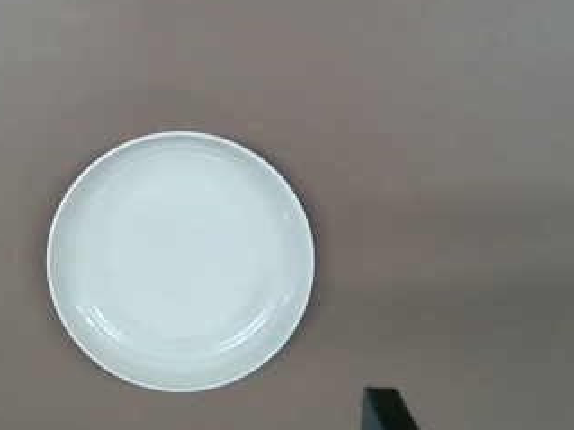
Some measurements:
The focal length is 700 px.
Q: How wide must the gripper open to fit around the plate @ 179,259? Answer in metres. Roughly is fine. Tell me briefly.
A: That'd be about 0.20m.
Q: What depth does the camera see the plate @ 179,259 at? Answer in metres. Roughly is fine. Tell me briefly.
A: Looks like 0.54m.
